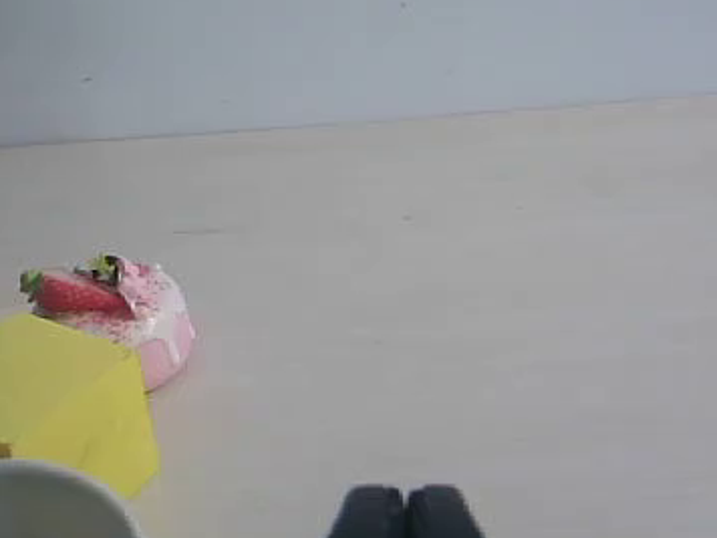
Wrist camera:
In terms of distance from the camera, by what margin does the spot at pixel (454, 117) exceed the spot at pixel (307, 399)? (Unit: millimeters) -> Just about 255 millimeters.
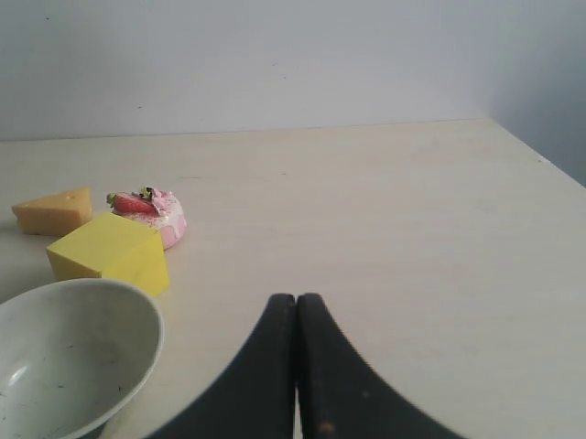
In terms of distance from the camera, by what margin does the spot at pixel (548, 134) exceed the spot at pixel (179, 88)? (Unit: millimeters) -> Just about 117 millimeters.
